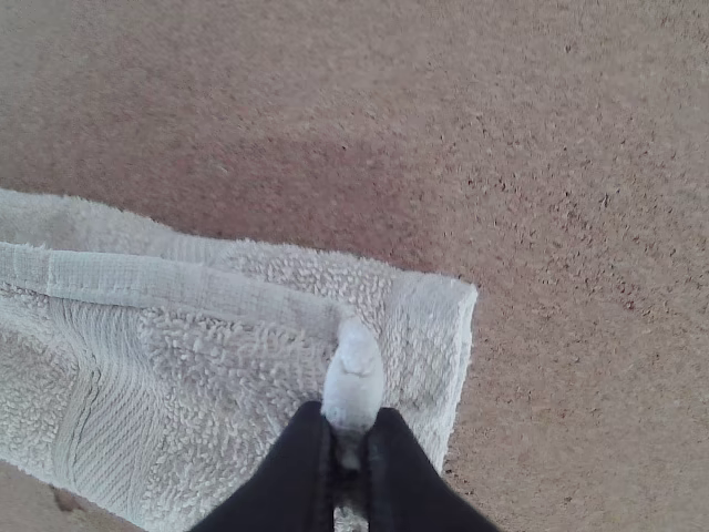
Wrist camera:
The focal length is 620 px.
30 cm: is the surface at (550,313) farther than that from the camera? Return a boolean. false
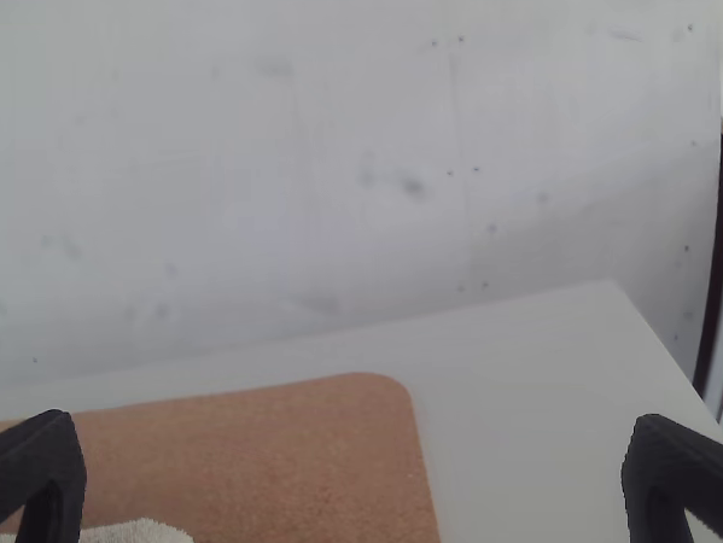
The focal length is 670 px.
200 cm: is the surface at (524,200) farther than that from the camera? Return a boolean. false
